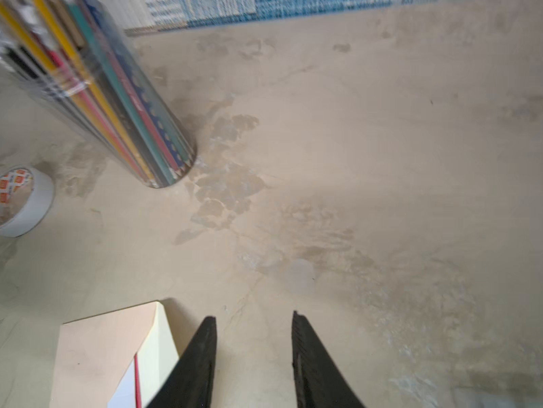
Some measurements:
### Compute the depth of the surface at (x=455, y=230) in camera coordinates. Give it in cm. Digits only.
21.7

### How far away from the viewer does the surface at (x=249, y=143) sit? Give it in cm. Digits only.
27.8

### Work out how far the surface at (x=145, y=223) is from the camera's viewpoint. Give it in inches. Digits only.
10.2

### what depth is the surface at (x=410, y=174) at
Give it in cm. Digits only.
24.0

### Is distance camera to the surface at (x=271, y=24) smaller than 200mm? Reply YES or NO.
NO.

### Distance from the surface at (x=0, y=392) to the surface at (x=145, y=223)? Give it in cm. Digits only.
20.5

